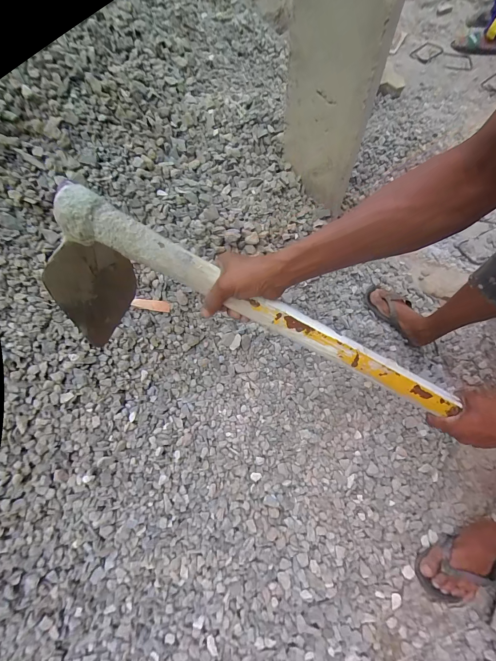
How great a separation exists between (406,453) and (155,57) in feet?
3.743

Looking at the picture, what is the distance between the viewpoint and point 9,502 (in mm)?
513

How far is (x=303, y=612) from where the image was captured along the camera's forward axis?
0.633 metres

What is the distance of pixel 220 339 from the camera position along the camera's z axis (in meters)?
0.685

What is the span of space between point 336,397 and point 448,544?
412mm

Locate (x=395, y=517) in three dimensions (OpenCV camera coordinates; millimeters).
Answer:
(352, 446, 694)

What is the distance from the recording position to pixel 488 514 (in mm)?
734

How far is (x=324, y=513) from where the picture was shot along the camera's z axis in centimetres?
67.8

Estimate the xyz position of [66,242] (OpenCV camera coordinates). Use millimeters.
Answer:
(-227, -110, 364)

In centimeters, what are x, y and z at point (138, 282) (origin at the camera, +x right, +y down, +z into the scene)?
(-24.3, -10.6, 64.5)

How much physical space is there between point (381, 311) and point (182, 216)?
59.6 cm

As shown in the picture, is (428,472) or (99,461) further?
(428,472)

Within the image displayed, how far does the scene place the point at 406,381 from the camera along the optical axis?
0.424 m

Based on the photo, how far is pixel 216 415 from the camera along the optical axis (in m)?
0.658

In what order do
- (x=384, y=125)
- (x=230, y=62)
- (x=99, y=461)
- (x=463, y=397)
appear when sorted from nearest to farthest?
(x=463, y=397) < (x=99, y=461) < (x=230, y=62) < (x=384, y=125)

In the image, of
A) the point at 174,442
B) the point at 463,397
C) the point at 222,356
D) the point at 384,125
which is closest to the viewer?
the point at 463,397

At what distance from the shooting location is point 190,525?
0.608 metres

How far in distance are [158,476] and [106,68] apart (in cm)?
85.4

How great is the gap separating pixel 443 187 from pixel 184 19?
2.962 feet

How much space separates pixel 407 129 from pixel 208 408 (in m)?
1.430

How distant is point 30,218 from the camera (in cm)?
53.6

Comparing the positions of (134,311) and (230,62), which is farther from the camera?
(230,62)

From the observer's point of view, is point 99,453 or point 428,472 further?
point 428,472
